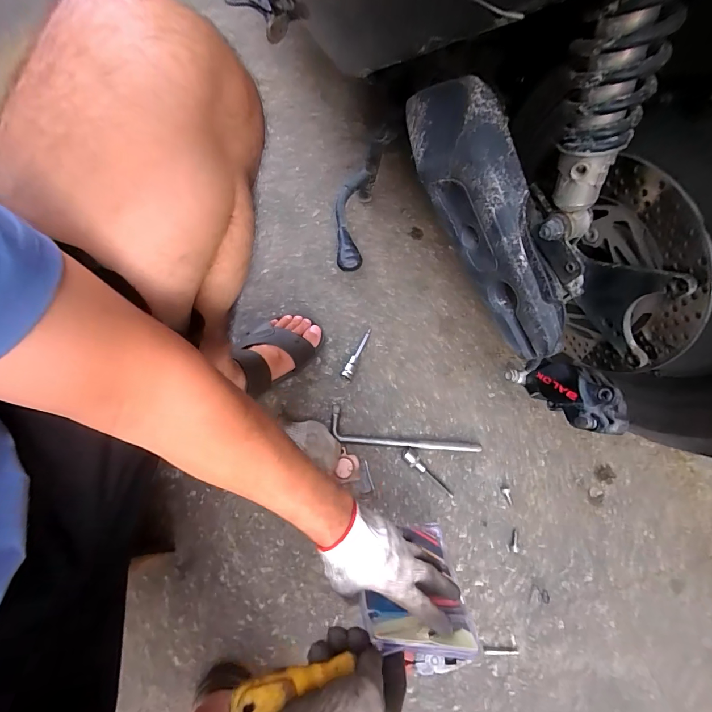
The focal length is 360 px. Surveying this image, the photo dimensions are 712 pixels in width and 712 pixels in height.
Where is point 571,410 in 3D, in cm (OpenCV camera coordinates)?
(21.3, 5.4, 35.2)

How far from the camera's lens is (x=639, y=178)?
282mm

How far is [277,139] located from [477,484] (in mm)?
790

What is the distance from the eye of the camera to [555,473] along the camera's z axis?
56.6 centimetres

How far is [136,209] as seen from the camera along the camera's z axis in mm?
225

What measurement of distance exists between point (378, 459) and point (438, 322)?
10.27 inches

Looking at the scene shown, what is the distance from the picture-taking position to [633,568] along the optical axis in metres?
0.53

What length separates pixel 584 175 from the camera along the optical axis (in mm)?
266

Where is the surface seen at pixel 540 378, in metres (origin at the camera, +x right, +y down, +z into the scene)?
(0.199, 0.025, 0.384)

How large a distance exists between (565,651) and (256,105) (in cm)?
73.5

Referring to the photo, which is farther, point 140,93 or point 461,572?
point 461,572

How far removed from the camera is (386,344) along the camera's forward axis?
625 millimetres

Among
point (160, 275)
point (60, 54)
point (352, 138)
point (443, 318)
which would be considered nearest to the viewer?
point (60, 54)

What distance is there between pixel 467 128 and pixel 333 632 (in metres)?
0.49

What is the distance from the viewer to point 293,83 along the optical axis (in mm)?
852

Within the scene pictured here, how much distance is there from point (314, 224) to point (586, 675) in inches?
32.96

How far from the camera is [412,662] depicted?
482 mm

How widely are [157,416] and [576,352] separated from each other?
430 millimetres

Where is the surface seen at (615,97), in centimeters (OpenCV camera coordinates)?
(16.9, -16.9, 23.2)

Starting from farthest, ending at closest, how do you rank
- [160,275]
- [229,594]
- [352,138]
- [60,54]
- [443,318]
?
1. [352,138]
2. [443,318]
3. [229,594]
4. [160,275]
5. [60,54]

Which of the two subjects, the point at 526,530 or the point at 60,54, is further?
the point at 526,530

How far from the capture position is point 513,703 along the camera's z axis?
0.48m

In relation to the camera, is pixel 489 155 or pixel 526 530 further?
pixel 526 530
